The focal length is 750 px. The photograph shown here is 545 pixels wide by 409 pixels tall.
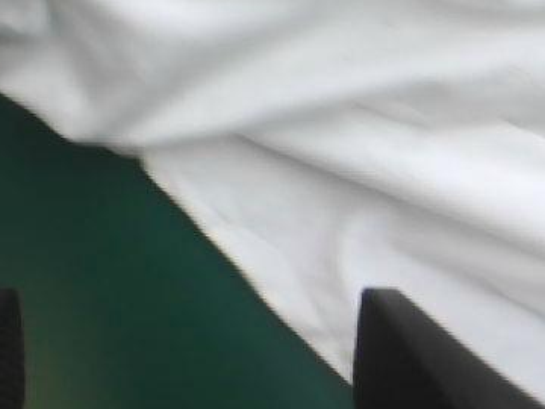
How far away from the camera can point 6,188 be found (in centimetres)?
25.7

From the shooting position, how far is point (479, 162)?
0.255 metres

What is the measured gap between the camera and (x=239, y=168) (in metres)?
0.256

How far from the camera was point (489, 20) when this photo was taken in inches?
9.78

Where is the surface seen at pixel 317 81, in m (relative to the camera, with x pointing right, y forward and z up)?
(0.015, 0.247, 0.041)

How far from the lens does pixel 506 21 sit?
248mm

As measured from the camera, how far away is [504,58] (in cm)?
24.8

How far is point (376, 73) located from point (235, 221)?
0.220 ft

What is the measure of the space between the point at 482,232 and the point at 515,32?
2.57 inches

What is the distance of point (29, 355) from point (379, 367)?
0.181 metres

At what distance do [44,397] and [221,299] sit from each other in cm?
7.1

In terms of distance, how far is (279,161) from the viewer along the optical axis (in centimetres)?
25.5

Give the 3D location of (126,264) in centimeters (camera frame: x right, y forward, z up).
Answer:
(-5.1, 25.8, -2.1)

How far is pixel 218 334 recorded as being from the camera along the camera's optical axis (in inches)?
10.19

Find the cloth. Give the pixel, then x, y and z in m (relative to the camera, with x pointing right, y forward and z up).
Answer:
(391,121), at (0.039, 0.254, 0.028)
